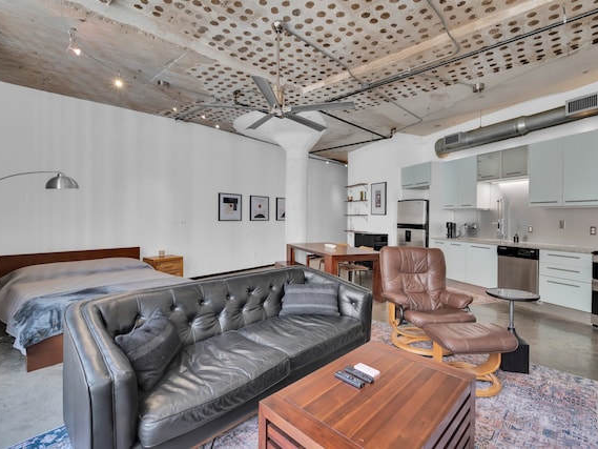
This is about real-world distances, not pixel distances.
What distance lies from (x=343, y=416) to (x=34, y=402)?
2.38 meters

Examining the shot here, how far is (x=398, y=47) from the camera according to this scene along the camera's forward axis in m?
3.13

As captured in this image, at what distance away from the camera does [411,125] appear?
567cm

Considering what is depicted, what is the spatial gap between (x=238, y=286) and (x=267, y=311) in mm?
375

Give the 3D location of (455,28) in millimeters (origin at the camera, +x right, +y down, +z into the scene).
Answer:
(1502, -1870, 2784)

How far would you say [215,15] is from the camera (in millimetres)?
2743

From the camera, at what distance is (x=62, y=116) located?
186 inches

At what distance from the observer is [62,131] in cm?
472

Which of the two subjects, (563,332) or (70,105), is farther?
(70,105)

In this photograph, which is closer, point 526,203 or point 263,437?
point 263,437

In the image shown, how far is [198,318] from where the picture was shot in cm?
232

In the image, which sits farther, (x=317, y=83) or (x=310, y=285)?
(x=317, y=83)

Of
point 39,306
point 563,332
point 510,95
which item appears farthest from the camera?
point 510,95

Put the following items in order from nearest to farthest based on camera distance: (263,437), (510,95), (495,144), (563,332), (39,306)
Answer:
(263,437) → (39,306) → (563,332) → (510,95) → (495,144)

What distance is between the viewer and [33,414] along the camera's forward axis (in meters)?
2.13

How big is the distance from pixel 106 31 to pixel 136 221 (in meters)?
3.22

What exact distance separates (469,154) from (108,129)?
252 inches

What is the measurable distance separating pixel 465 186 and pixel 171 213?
18.1ft

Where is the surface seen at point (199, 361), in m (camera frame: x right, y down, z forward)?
(-0.62, 0.85, 1.89)

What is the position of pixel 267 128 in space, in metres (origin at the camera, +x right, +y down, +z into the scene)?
(-0.61, -1.88, 5.90)

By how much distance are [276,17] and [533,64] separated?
2.91 m

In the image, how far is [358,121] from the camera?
18.3 feet

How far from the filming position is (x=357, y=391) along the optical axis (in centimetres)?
150
